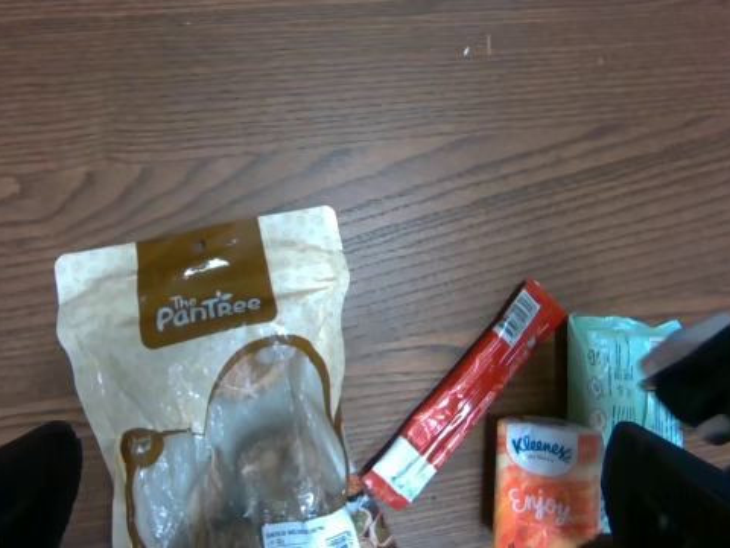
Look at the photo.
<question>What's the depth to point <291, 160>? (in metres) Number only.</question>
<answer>0.293</answer>
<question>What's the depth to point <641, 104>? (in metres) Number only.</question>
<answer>0.347</answer>
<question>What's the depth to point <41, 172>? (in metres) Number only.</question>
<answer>0.263</answer>
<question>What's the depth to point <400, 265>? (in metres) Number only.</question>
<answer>0.302</answer>
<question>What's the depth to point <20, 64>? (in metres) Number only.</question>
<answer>0.265</answer>
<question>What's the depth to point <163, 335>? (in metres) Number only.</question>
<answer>0.244</answer>
